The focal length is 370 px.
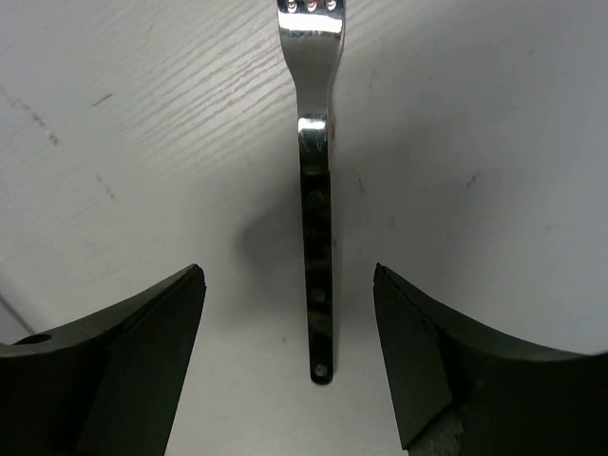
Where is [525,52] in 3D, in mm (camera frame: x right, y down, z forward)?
(80, -65, 133)

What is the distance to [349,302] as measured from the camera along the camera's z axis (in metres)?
0.181

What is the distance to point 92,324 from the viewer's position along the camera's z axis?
86 mm

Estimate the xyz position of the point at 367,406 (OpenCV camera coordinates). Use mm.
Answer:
(35, 96, 207)

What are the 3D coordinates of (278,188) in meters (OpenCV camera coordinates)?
(-0.011, -0.020, 0.161)

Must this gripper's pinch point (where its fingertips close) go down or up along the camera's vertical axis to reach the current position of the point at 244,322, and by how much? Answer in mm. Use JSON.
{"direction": "down", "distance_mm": 29}

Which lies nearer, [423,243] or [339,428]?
[423,243]

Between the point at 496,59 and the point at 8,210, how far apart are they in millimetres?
225

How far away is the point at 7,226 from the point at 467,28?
223 millimetres

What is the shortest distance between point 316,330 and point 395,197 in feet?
0.243

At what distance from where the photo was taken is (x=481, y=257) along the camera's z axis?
165 mm

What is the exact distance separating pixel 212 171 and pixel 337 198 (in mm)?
56

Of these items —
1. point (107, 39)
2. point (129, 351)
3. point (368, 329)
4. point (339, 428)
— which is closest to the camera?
point (129, 351)

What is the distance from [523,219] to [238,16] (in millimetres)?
141

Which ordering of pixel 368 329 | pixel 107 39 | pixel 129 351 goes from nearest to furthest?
pixel 129 351, pixel 107 39, pixel 368 329

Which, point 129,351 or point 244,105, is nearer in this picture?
point 129,351

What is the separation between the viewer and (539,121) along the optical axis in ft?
0.463

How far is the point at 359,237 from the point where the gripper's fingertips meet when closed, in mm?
39

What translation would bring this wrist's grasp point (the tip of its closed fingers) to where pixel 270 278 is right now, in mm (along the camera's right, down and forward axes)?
(-10, 5, 30)

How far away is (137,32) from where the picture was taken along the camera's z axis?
142mm

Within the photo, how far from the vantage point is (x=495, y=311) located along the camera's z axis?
0.574ft

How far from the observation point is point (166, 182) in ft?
0.543

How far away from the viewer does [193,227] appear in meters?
0.173

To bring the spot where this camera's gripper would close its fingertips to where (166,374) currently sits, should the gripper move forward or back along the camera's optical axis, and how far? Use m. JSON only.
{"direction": "back", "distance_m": 0.041}

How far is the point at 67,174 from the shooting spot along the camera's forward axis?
0.552ft

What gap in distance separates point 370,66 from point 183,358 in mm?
125

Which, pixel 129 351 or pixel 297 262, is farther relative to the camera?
pixel 297 262
